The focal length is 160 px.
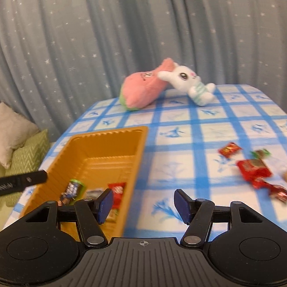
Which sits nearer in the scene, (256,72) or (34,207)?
(34,207)

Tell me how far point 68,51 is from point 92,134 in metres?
0.641

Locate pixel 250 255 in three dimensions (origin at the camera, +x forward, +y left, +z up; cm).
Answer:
(3.9, -3.9, -3.9)

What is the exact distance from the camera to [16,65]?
786 millimetres

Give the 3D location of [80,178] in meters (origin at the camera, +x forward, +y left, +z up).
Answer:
(0.379, 0.156, -0.084)

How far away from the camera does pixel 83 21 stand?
2.011 feet

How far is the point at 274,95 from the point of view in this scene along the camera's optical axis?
2.166 feet

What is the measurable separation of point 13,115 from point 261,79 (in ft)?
5.295

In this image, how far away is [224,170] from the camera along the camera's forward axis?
0.979 ft

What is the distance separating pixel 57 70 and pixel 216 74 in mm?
846

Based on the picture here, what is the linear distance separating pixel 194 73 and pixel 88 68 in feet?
1.841

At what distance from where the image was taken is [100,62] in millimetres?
748

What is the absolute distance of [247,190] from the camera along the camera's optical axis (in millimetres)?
246

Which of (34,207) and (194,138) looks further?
(194,138)

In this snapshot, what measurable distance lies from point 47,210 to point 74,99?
97.1 cm

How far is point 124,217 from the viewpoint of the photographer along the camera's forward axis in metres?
0.198

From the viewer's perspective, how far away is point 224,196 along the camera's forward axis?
0.254m

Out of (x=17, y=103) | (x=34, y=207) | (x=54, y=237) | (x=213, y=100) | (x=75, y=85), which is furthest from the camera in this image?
(x=17, y=103)

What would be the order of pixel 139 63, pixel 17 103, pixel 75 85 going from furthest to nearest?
pixel 17 103 → pixel 75 85 → pixel 139 63

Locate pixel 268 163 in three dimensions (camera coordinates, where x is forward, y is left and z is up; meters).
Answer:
(0.276, -0.266, -0.038)

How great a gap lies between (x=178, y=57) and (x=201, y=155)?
50.5cm

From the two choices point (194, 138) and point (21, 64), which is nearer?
point (194, 138)

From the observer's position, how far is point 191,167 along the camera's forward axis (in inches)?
12.95
